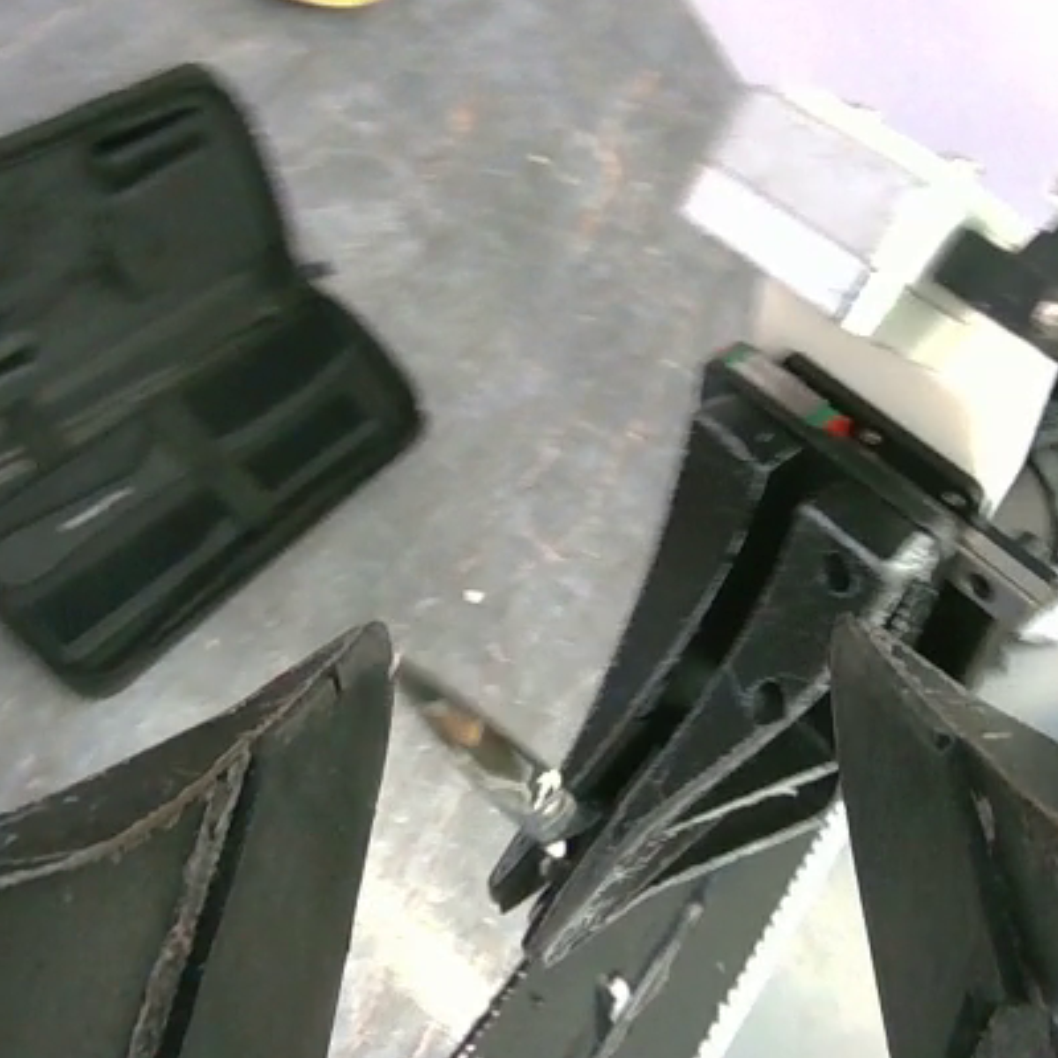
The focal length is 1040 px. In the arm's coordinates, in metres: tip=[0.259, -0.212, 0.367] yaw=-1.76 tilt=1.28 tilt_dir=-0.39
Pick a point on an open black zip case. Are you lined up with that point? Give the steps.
Open black zip case: at (75, 392)
Spot straight below the gripper: (135, 777)
Gap right in the picture ≈ -0.050 m
Gap up in the picture ≈ 0.158 m
Picture right, in the arm's axes = (cos(yaw), sin(yaw)) = (cos(-1.76), sin(-1.76)) = (-0.188, -0.982)
Picture up, in the arm's axes = (-sin(yaw), cos(yaw)) = (0.982, -0.188)
Move = gap right * picture right + gap up * picture up = -0.050 * (-0.188, -0.982) + 0.158 * (0.982, -0.188) = (0.165, 0.019) m
Goal = tip + move = (0.259, -0.212) + (0.165, 0.019) = (0.424, -0.193) m
Length of the move = sqrt(0.165^2 + 0.019^2) = 0.166 m
Lined up (within 0.02 m)? 0.166 >= 0.02, so no
